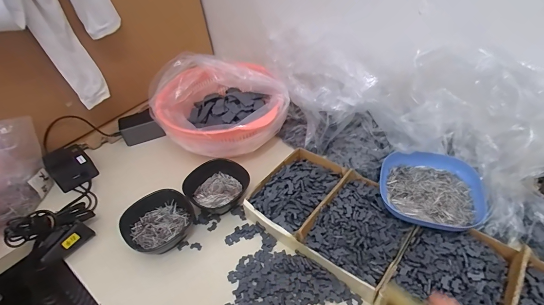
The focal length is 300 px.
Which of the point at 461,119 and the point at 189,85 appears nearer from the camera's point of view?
the point at 461,119

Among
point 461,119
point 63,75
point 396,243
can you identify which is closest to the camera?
point 396,243

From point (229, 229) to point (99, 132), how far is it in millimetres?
395

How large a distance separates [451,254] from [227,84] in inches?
20.12

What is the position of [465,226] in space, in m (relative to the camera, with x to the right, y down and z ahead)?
(0.262, 0.101, 0.410)

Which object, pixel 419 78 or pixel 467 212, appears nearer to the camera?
pixel 467 212

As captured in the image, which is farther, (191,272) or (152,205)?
(152,205)

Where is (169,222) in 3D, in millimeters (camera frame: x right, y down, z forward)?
(-168, 114, 496)

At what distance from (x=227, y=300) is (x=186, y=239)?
0.415 ft

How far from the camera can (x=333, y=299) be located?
41.4 cm

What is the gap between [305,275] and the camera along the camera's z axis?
43.3 centimetres

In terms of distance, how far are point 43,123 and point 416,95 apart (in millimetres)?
728

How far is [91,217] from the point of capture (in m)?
0.533

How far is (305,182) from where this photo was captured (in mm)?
535

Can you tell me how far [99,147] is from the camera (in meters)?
0.681

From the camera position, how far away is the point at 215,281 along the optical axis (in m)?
0.447

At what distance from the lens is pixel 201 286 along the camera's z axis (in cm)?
44.7

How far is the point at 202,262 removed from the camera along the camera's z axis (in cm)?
47.4

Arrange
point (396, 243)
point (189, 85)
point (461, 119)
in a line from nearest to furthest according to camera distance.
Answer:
point (396, 243), point (461, 119), point (189, 85)

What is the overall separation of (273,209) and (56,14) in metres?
0.502

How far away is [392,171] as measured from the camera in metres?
0.501

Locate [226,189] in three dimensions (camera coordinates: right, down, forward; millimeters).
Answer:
(-82, 68, 550)

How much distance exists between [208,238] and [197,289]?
8.1 cm
